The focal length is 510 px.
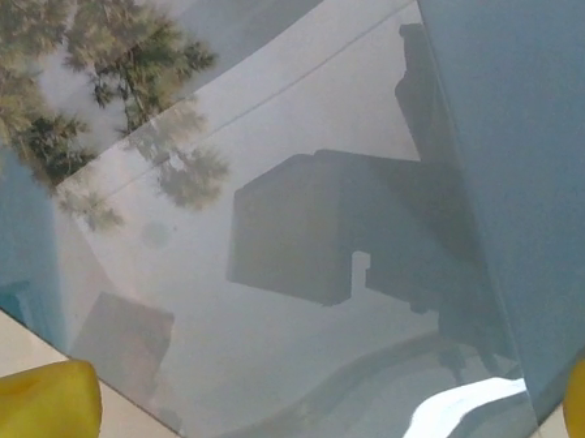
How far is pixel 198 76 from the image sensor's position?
0.351 feet

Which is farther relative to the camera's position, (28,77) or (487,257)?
(28,77)

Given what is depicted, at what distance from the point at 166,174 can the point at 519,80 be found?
0.076 metres

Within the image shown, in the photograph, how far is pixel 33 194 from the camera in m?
0.131

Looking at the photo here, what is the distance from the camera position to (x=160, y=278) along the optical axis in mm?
126

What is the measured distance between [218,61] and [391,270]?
5.6 centimetres

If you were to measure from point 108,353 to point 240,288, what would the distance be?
1.78 inches

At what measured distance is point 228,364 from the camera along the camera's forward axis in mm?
127

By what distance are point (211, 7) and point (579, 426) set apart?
105 mm

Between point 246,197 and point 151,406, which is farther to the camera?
point 151,406

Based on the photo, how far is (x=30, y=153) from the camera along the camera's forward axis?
128 mm

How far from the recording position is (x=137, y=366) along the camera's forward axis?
137 millimetres

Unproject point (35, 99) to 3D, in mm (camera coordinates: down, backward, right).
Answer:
(-28, -123, -60)

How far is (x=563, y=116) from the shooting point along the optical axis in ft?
0.282

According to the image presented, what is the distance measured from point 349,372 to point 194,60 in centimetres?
7.6

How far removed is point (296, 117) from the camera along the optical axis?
0.336 ft

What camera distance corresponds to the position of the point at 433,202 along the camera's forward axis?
0.322 feet

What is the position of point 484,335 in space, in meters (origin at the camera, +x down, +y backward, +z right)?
(0.024, -0.103, 0.039)

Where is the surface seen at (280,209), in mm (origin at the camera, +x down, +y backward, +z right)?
(-2, -110, -2)

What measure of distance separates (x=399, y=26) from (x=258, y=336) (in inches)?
2.96
